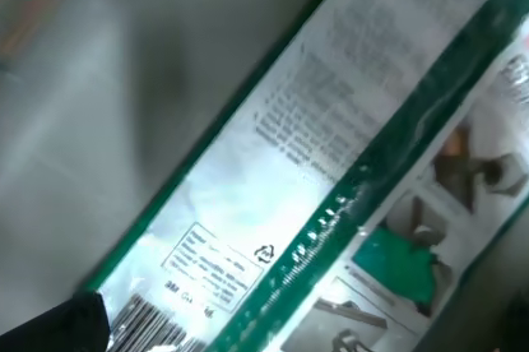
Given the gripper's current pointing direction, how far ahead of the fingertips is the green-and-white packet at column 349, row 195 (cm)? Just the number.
8.4
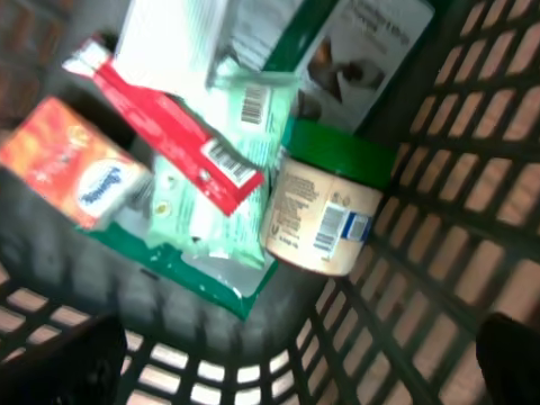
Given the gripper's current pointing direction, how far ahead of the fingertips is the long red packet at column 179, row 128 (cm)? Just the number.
15.0
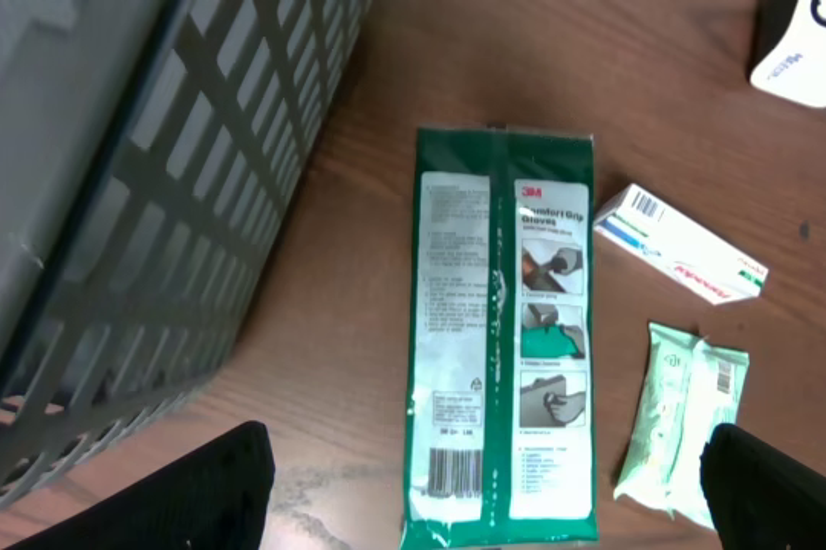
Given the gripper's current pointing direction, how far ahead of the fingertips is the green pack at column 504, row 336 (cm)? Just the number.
22.6
